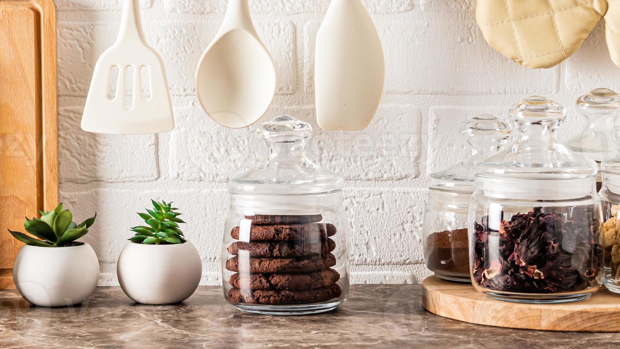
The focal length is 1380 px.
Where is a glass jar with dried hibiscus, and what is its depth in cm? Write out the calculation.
Location: (535, 214)
Endpoints: (535, 96), (537, 301)
Apparent size = sqrt((537 - 535)^2 + (301 - 96)^2) = 205 px
Physical size ≈ 16.8 cm
Depth = focal length * physical size / apparent size = 1380 * 16.8 / 205 = 113.1 cm
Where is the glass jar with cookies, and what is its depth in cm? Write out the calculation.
Location: (286, 231)
Endpoints: (284, 314), (286, 116)
Apparent size = sqrt((286 - 284)^2 + (314 - 116)^2) = 198 px
Physical size ≈ 16.8 cm
Depth = focal length * physical size / apparent size = 1380 * 16.8 / 198 = 117.1 cm
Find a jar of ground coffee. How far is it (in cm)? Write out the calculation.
Location: (457, 202)
Endpoints: (437, 276), (485, 114)
Apparent size = sqrt((485 - 437)^2 + (276 - 114)^2) = 169 px
Physical size ≈ 14.8 cm
Depth = focal length * physical size / apparent size = 1380 * 14.8 / 169 = 120.9 cm
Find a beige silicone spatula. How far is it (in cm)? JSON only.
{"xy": [128, 55], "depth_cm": 125.2}
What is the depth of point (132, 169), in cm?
128.3
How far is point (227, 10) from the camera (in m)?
1.26
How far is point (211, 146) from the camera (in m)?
1.28
